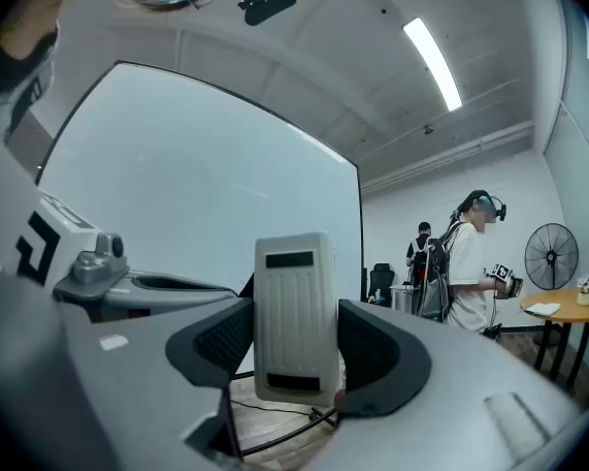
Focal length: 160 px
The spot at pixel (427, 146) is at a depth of 1.95 m.
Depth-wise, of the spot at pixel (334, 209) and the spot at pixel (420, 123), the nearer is the spot at pixel (334, 209).
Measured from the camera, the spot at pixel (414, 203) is 2.39 m away.
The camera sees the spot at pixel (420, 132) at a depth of 1.82 m.
